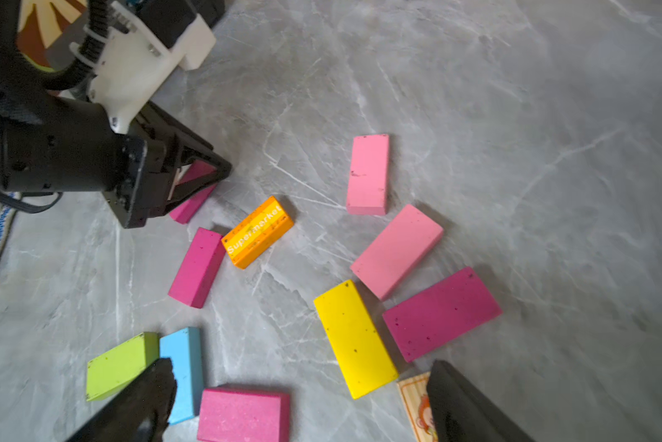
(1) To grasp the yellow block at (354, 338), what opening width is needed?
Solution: ~2.9 cm
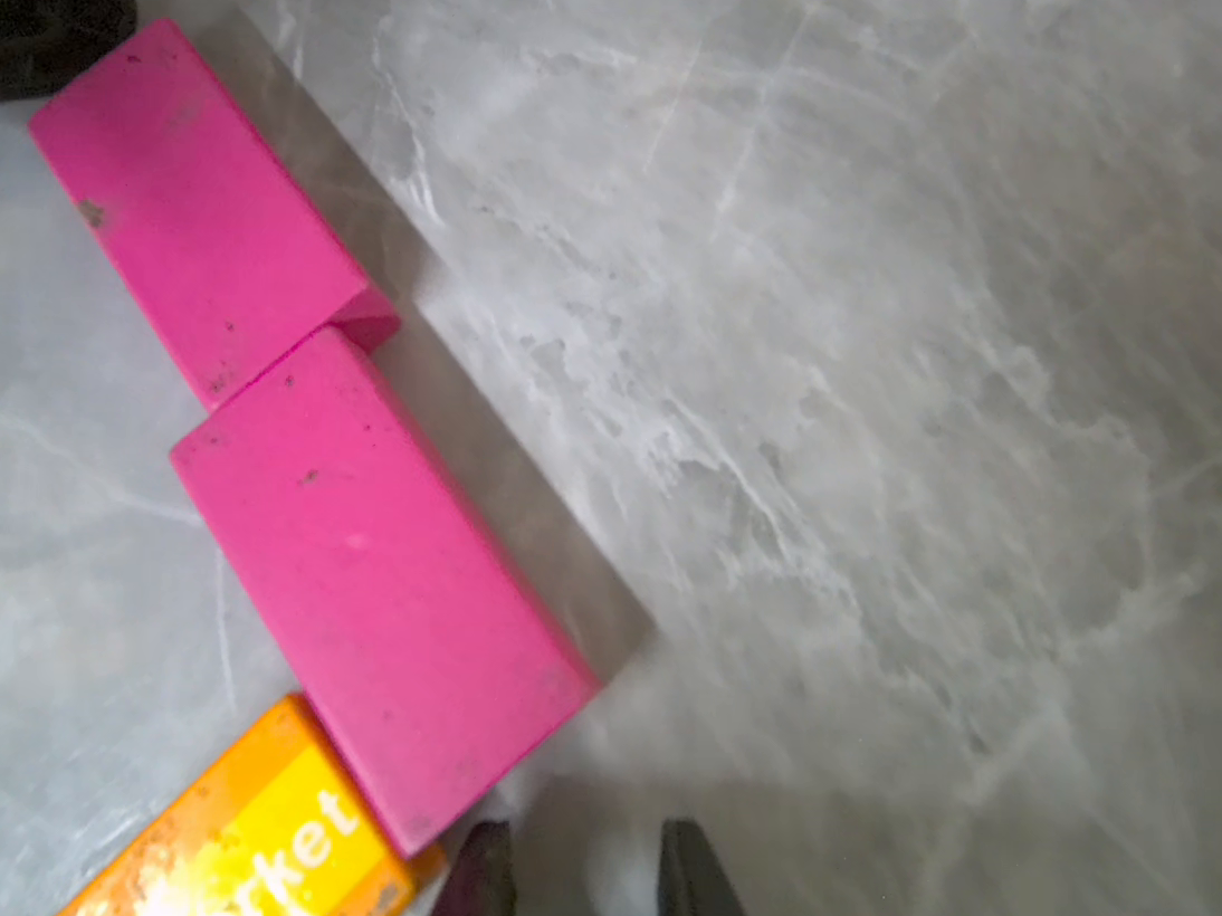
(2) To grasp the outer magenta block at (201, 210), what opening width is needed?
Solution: ~2.8 cm
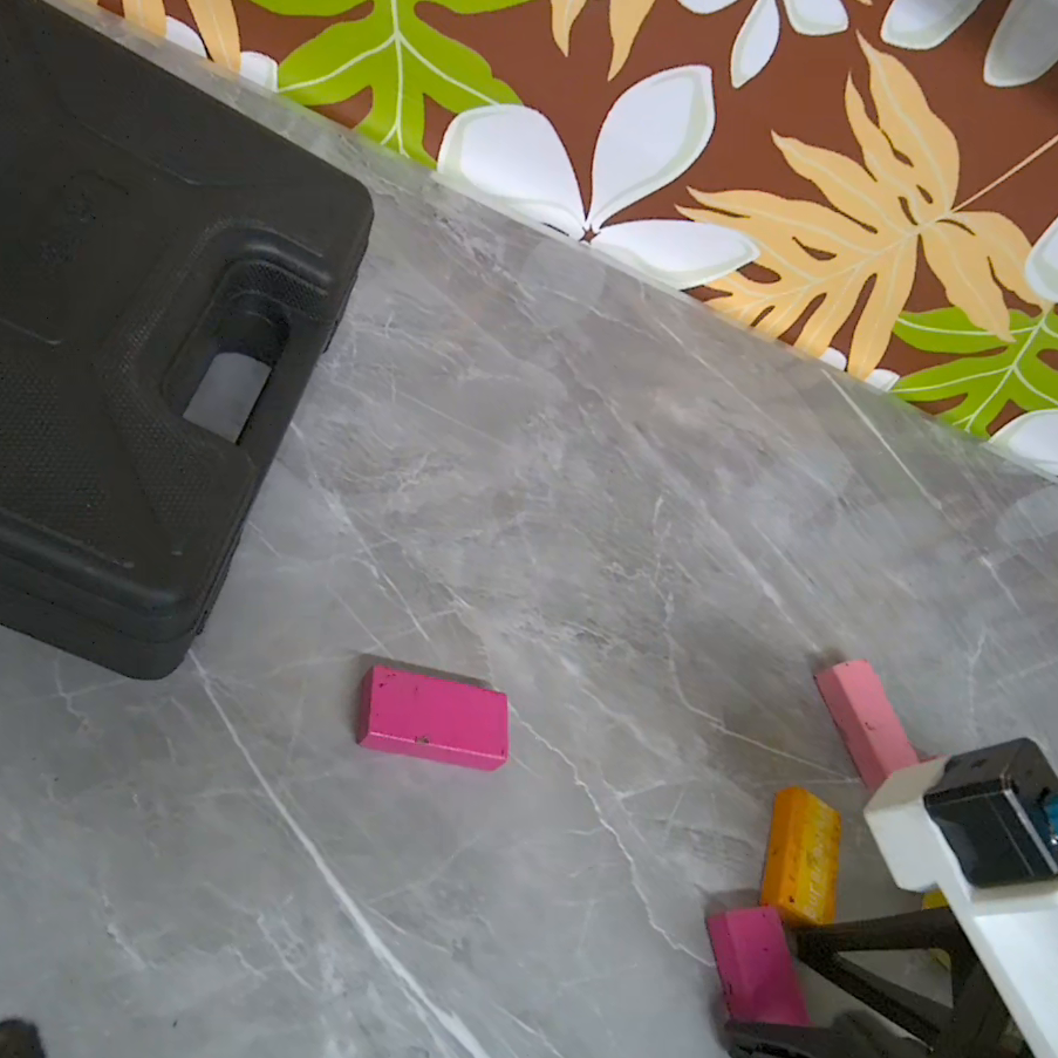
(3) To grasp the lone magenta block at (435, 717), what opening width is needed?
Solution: ~3.4 cm
